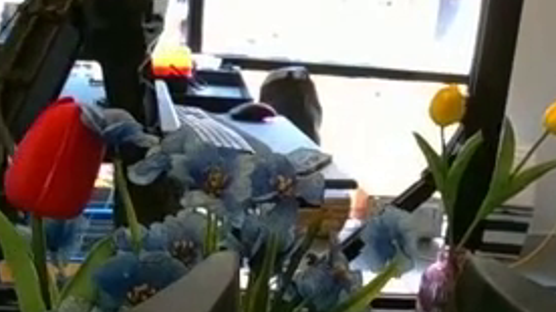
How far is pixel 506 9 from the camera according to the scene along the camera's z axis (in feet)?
2.37

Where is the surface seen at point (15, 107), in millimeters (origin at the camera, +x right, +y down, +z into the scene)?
(-185, -34, 462)

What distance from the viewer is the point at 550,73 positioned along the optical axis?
10.975 feet

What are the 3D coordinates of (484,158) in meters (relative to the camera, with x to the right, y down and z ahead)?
(0.244, 0.003, 0.766)

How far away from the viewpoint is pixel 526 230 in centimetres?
352.1

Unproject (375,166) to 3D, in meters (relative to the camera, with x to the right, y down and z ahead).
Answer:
(0.543, 0.057, 3.619)

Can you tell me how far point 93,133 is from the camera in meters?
0.26

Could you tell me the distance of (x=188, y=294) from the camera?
0.09 m

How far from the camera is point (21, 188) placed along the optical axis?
25.2 centimetres

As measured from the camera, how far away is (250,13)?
11.284 feet

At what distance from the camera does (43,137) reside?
256mm

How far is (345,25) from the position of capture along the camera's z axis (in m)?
3.49
